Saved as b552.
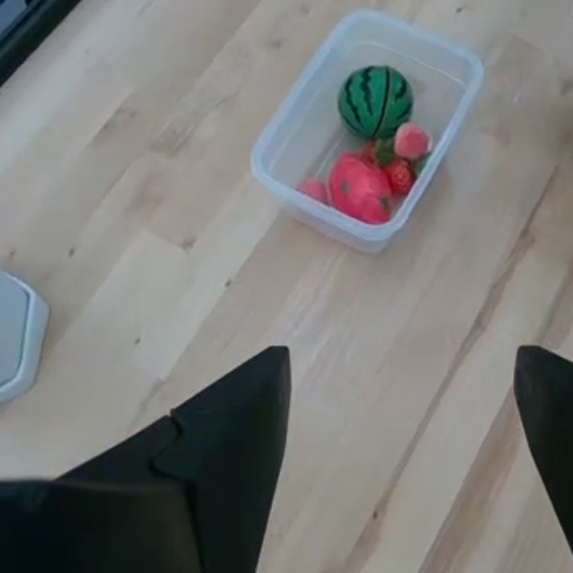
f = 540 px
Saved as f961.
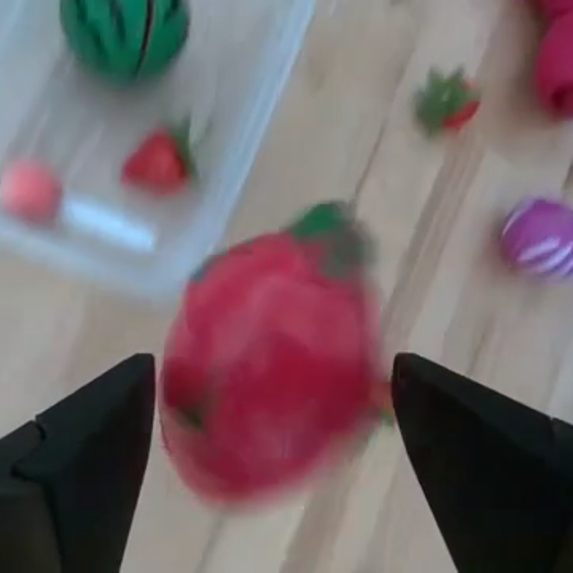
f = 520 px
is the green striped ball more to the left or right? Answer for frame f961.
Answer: Left
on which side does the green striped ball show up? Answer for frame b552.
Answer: Right
